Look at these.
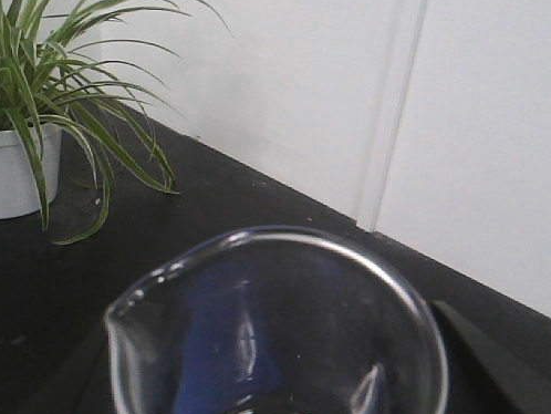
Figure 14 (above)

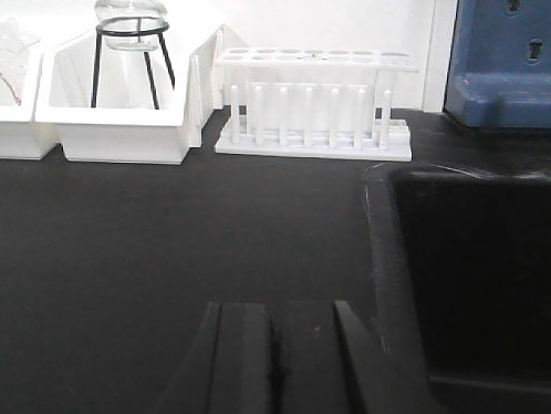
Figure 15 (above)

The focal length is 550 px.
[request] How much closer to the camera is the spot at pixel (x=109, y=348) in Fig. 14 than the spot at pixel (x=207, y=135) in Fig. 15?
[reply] 58.5 centimeters
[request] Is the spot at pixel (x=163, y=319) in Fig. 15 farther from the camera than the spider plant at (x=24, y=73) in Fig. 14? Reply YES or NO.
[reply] NO
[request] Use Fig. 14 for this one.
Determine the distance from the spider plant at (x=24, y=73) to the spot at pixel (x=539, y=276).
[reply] 68.3 centimeters
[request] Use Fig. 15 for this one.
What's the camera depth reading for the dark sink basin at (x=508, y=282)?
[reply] 58.9 centimeters
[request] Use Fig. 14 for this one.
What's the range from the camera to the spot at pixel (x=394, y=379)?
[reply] 10.8 centimeters
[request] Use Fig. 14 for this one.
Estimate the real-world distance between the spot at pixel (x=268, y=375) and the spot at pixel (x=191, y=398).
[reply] 1.8 centimeters
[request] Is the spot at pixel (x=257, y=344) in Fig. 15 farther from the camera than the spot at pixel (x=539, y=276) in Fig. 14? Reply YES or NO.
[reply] NO
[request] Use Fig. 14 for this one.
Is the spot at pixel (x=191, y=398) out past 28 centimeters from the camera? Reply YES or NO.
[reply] NO
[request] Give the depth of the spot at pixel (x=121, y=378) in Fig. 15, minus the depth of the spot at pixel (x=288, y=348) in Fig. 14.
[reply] 21.2 centimeters
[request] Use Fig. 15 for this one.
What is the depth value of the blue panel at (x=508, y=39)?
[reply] 68.0 centimeters
